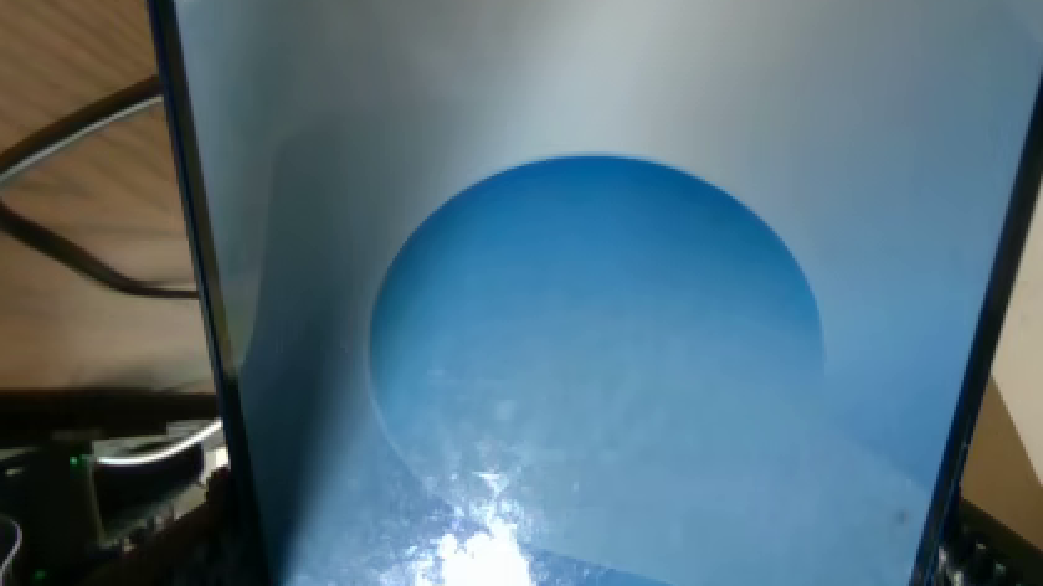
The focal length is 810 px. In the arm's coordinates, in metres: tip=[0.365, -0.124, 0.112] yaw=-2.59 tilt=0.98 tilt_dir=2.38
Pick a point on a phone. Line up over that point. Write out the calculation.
Phone: at (617, 60)
Where the gripper would land: (584, 537)
Offset right in the picture ≈ 0.018 m
Offset up in the picture ≈ 0.037 m
Picture right, in the arm's axes = (cos(yaw), sin(yaw)) = (cos(-2.59), sin(-2.59)) = (-0.852, -0.524)
Picture up, in the arm's axes = (-sin(yaw), cos(yaw)) = (0.524, -0.852)
Move = offset right × picture right + offset up × picture up = 0.018 × (-0.852, -0.524) + 0.037 × (0.524, -0.852) = (0.004, -0.041) m
Target = tip + move = (0.365, -0.124) + (0.004, -0.041) = (0.369, -0.165) m
Distance to move = √(0.004² + (-0.041)²) = 0.041 m
Lined up before moving (within 0.02 m)? 0.041 ≥ 0.02, so no
